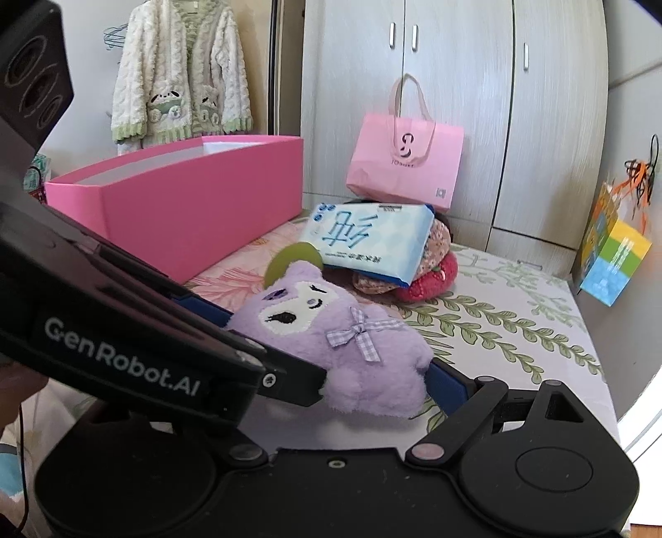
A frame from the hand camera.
Give the 3D distance separating point (325, 128) and point (449, 238). Use centimeters. Just the number.
=> 88.1
From the viewpoint of this shot, is point (397, 340) under 20 cm away? (yes/no)
=> yes
What depth would a depth sensor at the camera report for point (325, 128), in centimeters? Just the number.
=> 95.4
Guess how far point (489, 361) is from the lens. Use centimeters. Just the number.
=> 19.8
